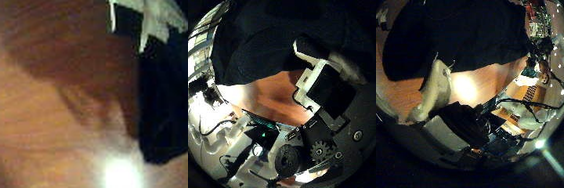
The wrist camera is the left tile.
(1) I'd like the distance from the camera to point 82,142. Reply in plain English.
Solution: Close to 11.3 centimeters.
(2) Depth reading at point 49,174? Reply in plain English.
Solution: 10.6 centimeters.
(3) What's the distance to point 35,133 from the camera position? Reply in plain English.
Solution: Close to 10.5 centimeters.
